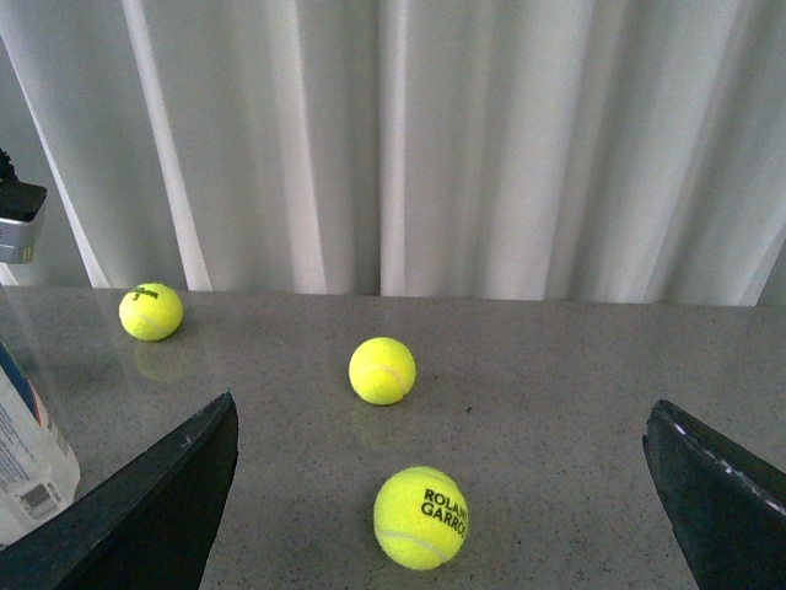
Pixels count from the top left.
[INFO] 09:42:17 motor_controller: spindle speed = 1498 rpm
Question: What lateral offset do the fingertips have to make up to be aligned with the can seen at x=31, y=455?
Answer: Maybe 25.4 centimetres to the left.

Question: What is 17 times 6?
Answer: 102

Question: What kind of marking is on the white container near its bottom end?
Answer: A barcode

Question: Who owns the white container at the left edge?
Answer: The photo can't tell me that.

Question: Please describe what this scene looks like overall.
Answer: Three yellow tennis balls rest on a dark grey surface in front of a pale grey curtain. A white container with a barcode and a black and silver object are partly visible at the left edge. Two dark gripper fingers reach in from the lower corners.

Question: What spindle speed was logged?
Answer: 1498 rpm

